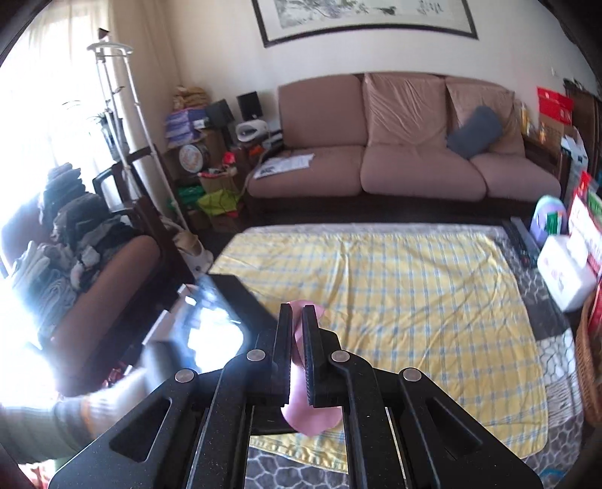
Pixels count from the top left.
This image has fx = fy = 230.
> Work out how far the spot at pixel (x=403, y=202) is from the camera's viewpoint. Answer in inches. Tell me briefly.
The spot at pixel (x=403, y=202) lies at roughly 38.5in from the camera.
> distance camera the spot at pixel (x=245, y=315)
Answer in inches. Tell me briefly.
The z-distance from the camera to the spot at pixel (x=245, y=315) is 5.3in.
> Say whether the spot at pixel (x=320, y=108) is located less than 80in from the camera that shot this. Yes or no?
yes
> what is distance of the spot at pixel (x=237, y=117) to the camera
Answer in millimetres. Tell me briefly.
Along the camera's viewing axis, the spot at pixel (x=237, y=117) is 1663mm out.
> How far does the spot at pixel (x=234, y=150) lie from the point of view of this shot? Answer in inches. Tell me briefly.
In this image, the depth of the spot at pixel (x=234, y=150) is roughly 45.2in.
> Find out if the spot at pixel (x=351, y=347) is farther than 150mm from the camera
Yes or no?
yes
